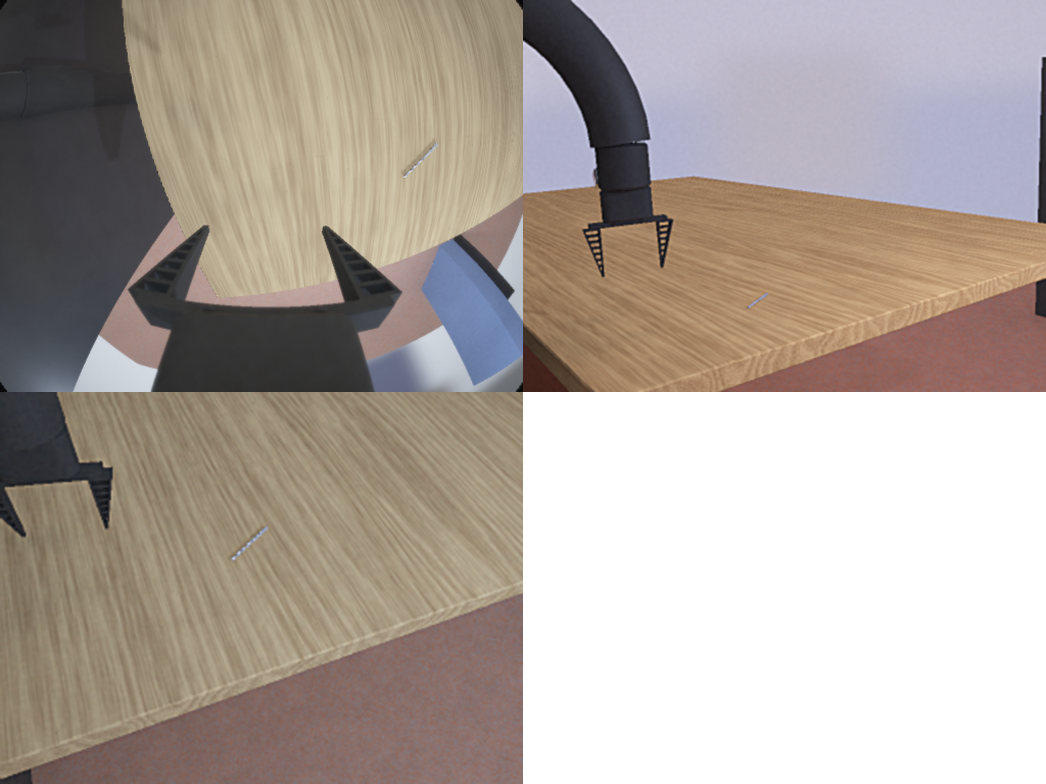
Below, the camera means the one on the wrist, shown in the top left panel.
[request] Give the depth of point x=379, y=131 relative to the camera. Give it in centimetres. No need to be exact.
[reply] 16 centimetres
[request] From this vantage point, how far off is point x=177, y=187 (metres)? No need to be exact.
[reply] 0.19 metres
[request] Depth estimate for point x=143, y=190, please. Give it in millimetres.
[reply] 460 millimetres
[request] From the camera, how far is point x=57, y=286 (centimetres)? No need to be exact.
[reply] 16 centimetres
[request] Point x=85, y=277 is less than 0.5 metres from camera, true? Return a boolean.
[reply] true
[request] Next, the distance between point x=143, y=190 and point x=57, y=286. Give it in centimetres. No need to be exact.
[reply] 33 centimetres
